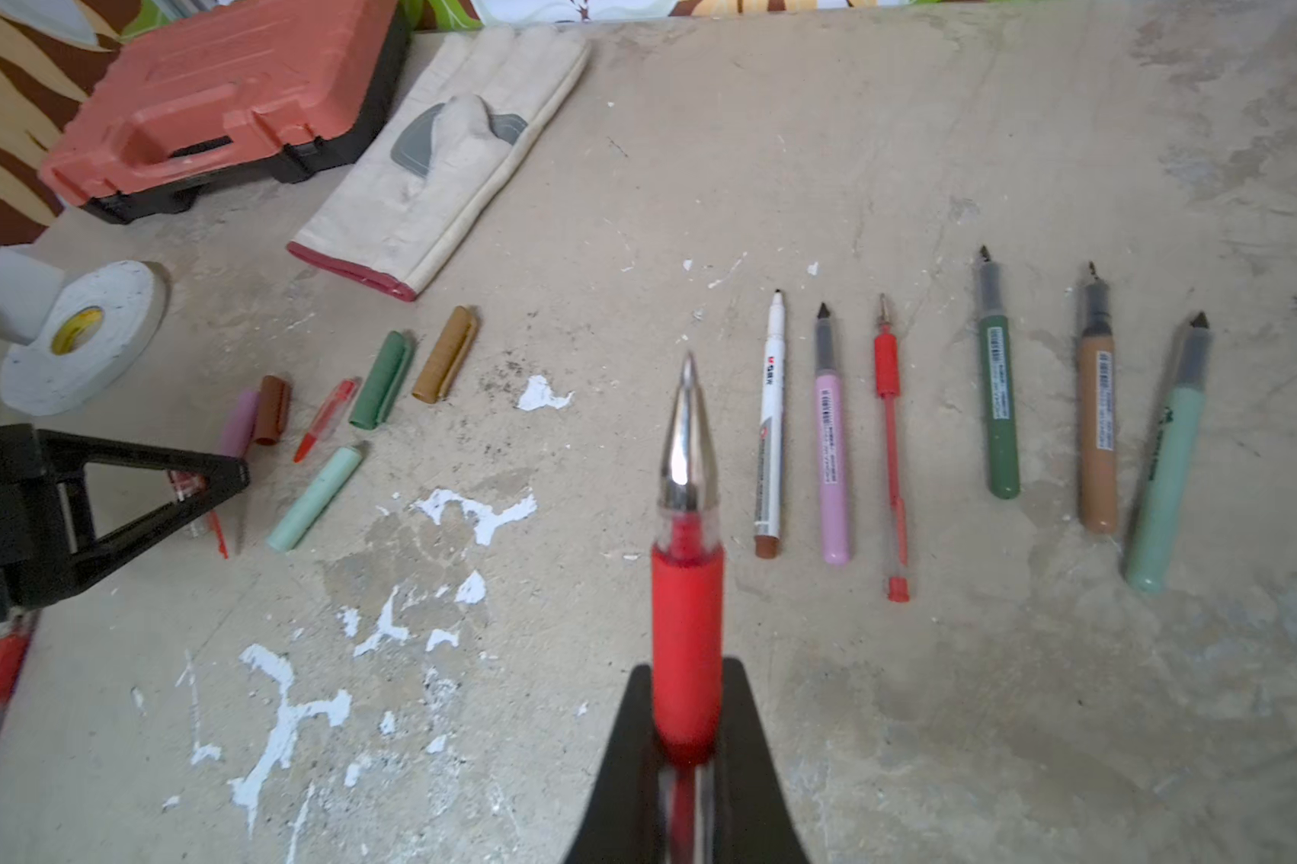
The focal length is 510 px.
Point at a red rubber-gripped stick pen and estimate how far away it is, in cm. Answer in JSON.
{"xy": [686, 548], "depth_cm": 7.0}
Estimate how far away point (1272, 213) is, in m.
0.24
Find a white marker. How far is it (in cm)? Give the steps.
Pixel: (773, 392)
Edge pixels: (765, 558), (776, 291)
Apparent size = sqrt((776 - 765)^2 + (558 - 291)^2) = 267 px
True size: about 12.7 cm
Distance from the camera = focal length * true size / apparent size = 510 * 12.7 / 267 = 24.3 cm
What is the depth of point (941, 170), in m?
0.29
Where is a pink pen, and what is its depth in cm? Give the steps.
Pixel: (828, 382)
Edge pixels: (824, 303), (835, 564)
Apparent size = sqrt((835 - 824)^2 + (564 - 303)^2) = 261 px
True size: about 12.1 cm
Distance from the camera = focal length * true size / apparent size = 510 * 12.1 / 261 = 23.6 cm
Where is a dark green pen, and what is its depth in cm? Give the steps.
Pixel: (991, 297)
Edge pixels: (988, 249), (1005, 498)
Apparent size = sqrt((1005 - 988)^2 + (498 - 249)^2) = 250 px
True size: about 11.9 cm
Distance from the camera = focal length * true size / apparent size = 510 * 11.9 / 250 = 24.3 cm
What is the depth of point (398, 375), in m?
0.30
